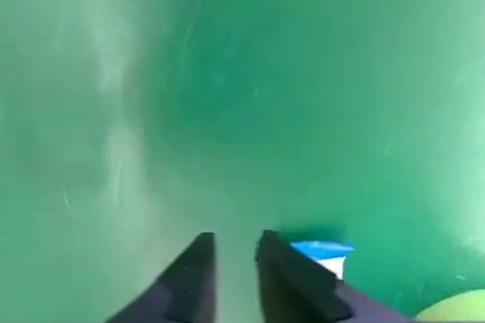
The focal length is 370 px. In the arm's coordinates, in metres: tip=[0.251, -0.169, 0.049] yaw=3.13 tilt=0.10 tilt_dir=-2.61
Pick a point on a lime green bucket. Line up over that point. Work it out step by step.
Lime green bucket: pixel (483, 305)
Where the gripper would land: (218, 192)
Gap right in the picture ≈ 0.130 m
Gap up in the picture ≈ -0.059 m
Picture right, in the arm's axes = (cos(yaw), sin(yaw)) = (cos(3.13), sin(3.13)) = (-1.000, 0.012)
Picture up, in the arm's axes = (-sin(yaw), cos(yaw)) = (-0.012, -1.000)
Move = gap right · picture right + gap up · picture up = 0.130 · (-1.000, 0.012) + (-0.059) · (-0.012, -1.000) = (-0.129, 0.061) m
New position = tip + move = (0.251, -0.169) + (-0.129, 0.061) = (0.122, -0.108) m
Distance to move = √((-0.129)² + 0.061²) = 0.143 m
Lined up before moving (within 0.02 m)? 0.143 ≥ 0.02, so no
